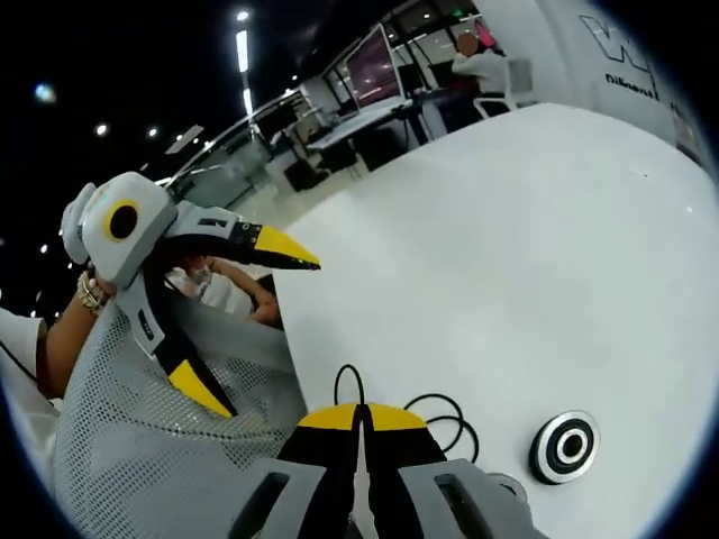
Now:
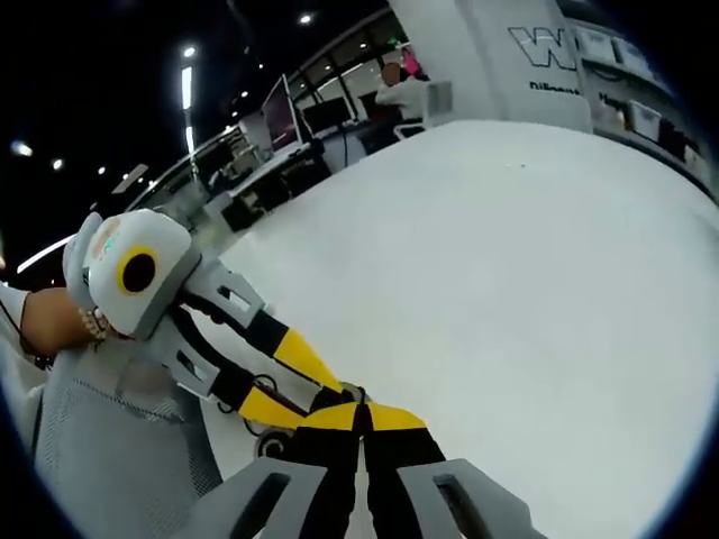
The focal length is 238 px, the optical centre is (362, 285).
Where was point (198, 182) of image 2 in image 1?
[257, 143]
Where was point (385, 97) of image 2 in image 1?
[463, 66]
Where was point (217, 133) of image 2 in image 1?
[276, 95]
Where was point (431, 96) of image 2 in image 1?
[511, 72]
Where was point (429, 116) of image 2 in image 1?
[511, 93]
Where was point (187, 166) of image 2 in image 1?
[245, 128]
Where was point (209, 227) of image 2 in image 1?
[269, 186]
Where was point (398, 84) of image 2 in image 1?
[476, 56]
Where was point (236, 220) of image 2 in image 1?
[299, 180]
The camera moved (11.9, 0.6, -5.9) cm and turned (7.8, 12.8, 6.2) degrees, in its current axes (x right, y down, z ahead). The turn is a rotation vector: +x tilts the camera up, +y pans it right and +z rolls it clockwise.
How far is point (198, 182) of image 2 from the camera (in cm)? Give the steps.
Same point in image 1: (257, 143)
Lens distortion: too large to triangulate
Estimated depth ≈ 383.2 cm
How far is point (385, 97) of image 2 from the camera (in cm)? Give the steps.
Same point in image 1: (463, 66)
Lens distortion: too large to triangulate
Estimated depth ≈ 148.8 cm
